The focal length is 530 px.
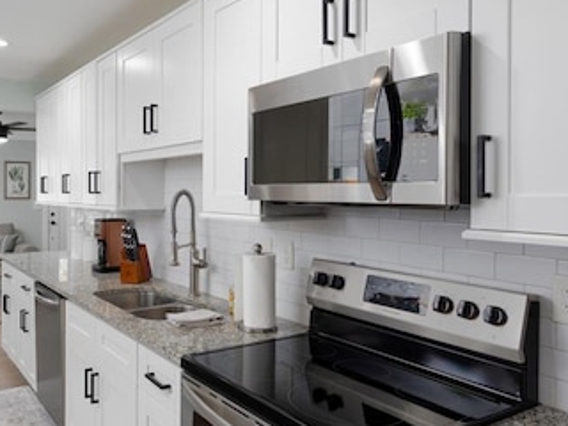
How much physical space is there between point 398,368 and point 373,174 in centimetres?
71

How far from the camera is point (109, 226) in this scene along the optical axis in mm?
3416

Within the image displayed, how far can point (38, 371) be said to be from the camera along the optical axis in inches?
124

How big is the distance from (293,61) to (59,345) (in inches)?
79.8

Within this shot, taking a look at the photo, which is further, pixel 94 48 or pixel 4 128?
pixel 4 128

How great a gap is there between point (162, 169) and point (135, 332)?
133 centimetres

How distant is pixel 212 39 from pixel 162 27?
0.48m

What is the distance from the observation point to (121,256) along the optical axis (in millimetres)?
3265

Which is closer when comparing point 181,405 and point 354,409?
point 354,409

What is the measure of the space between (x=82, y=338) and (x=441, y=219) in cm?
173

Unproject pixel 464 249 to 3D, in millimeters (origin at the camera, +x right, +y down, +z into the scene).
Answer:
(510, 104, 1712)

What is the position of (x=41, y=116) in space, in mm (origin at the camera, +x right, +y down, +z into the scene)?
(-2091, -839, 4245)

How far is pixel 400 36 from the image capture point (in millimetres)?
1454

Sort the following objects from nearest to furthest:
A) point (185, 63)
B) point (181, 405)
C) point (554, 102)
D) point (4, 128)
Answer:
point (554, 102) < point (181, 405) < point (185, 63) < point (4, 128)

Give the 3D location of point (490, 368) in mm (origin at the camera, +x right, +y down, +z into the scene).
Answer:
(531, 413, 1576)

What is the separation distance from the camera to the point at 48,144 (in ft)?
13.4

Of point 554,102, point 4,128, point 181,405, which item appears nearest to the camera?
point 554,102

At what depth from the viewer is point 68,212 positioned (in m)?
5.16

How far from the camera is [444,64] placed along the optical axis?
130 centimetres

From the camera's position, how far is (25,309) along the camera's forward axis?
3409mm

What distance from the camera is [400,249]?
189cm

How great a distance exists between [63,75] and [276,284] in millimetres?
3234
